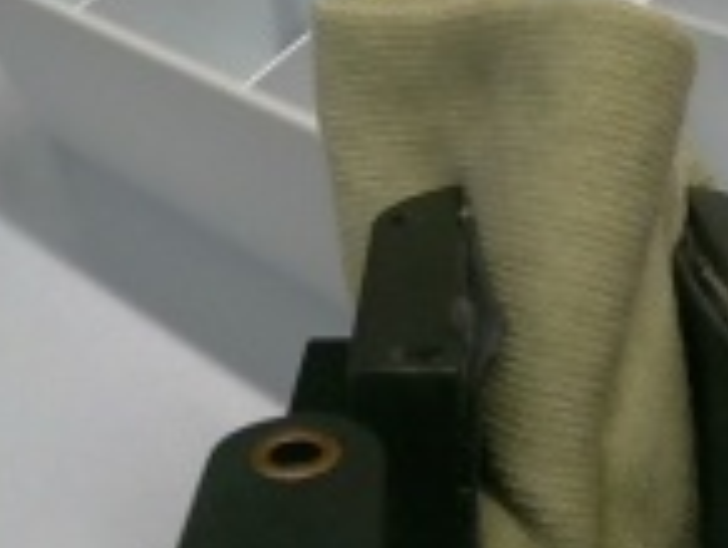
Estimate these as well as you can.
the cloth near <554, 238> or the spot at pixel <72, 108> nearer to camera
the cloth near <554, 238>
the spot at pixel <288, 183> or the spot at pixel <705, 444> nearer to camera
the spot at pixel <705, 444>
the spot at pixel <218, 47> or the spot at pixel <283, 168> nearer to camera
the spot at pixel <283, 168>
the camera and the spot at pixel <223, 404> less than 40 centimeters apart? Answer yes or no.
yes
How far does the spot at pixel <218, 47> sit from the cloth near <554, 238>?
approximately 24.0 centimeters
Report the depth value at the spot at pixel <178, 369>.
approximately 26.8 centimeters
distance from the spot at pixel <223, 404> to the spot at pixel <283, 168>?
approximately 6.8 centimeters
Estimate how far the spot at pixel <72, 108> lies from the spot at pixel <178, 369> in the physical scene.
approximately 7.4 centimeters
